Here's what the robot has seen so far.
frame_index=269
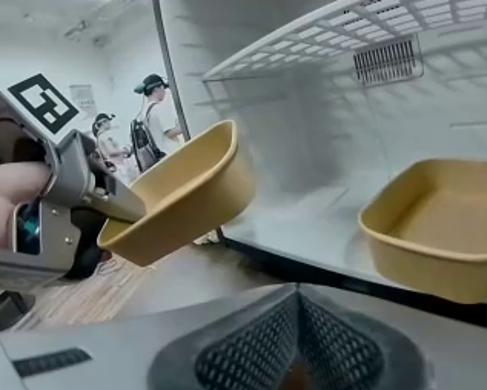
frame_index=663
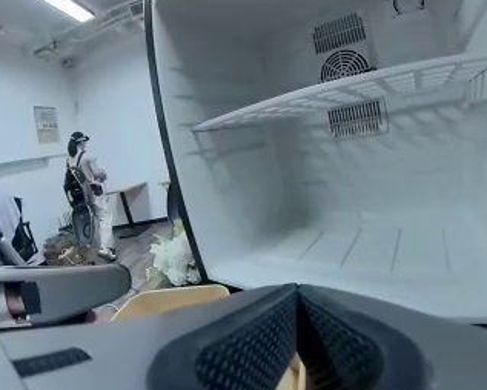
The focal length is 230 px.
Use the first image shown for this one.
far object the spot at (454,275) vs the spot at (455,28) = The spot at (455,28)
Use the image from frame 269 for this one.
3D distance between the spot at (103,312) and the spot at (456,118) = 2.204 m
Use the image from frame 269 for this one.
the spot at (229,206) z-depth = 0.189 m
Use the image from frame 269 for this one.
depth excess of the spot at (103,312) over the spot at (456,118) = 1.435 m
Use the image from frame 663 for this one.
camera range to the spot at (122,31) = 3.357 m
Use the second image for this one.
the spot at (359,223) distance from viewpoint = 0.363 m
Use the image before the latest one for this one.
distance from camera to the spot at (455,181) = 0.188 m
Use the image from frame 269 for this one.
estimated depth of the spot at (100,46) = 3.608 m
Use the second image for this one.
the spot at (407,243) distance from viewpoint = 0.260 m
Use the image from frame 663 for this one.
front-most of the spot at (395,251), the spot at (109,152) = The spot at (395,251)
